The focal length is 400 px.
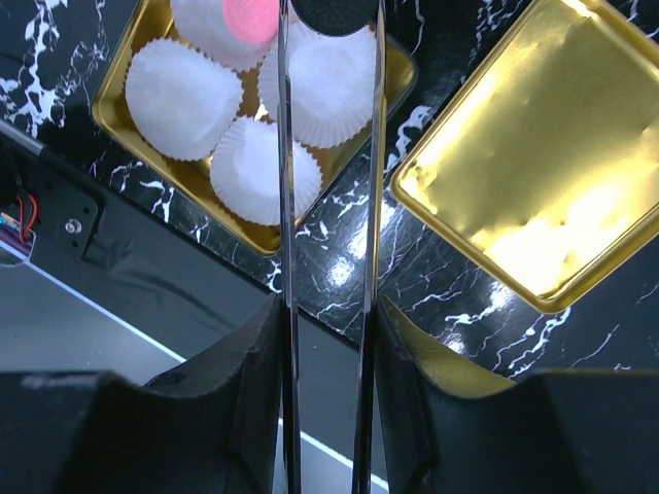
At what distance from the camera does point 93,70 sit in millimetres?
326

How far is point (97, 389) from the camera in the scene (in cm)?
3.6

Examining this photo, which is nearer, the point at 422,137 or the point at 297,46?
the point at 297,46

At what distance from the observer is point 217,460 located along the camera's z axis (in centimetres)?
6.2

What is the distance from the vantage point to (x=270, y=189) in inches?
12.03

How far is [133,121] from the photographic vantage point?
0.316m

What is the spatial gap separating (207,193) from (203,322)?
0.471ft

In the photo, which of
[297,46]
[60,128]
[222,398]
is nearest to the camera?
[222,398]

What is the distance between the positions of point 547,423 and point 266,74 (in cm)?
28.2

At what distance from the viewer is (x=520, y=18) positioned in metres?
0.263

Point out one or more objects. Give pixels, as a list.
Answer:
- black cookie [335,14]

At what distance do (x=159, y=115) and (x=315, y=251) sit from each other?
16.6 centimetres

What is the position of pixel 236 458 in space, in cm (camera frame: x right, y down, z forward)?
(-1.7, 3.7, 7.1)

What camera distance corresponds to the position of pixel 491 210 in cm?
31.1

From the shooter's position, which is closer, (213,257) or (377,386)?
(377,386)

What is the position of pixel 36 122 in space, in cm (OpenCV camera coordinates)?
(-26.2, -11.4, 35.2)

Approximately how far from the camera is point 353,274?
352 millimetres
